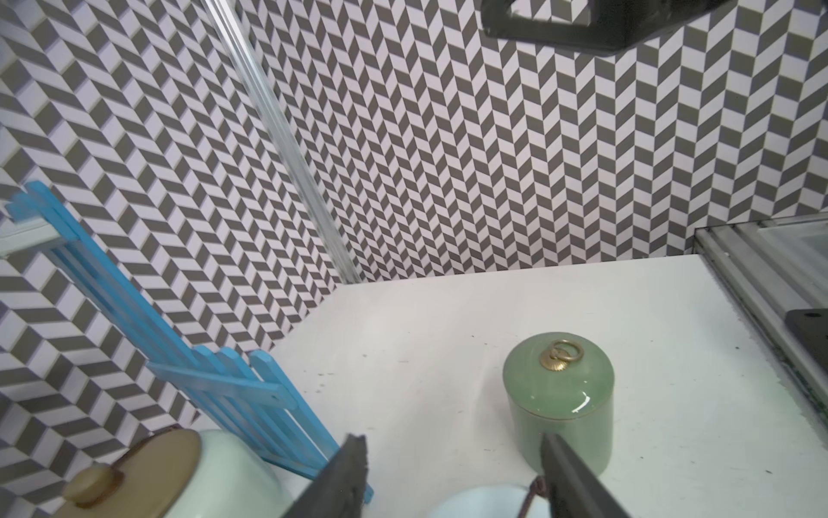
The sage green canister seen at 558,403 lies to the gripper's right.
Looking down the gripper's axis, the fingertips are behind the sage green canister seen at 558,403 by 3.1 in.
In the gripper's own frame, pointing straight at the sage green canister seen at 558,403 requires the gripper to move down.
